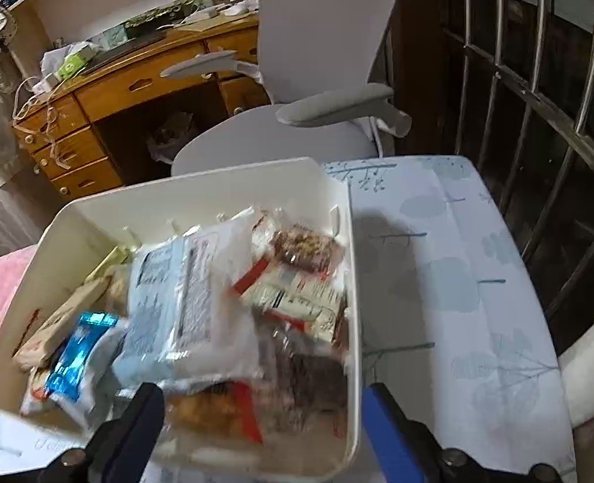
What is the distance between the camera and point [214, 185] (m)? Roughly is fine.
0.30
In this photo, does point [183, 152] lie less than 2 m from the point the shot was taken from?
Yes
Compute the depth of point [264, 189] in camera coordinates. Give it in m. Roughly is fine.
0.31
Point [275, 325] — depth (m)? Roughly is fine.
0.22
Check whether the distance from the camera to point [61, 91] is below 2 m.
Yes
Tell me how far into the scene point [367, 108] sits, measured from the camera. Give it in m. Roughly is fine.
0.55
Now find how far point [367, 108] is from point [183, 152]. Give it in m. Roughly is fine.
0.56
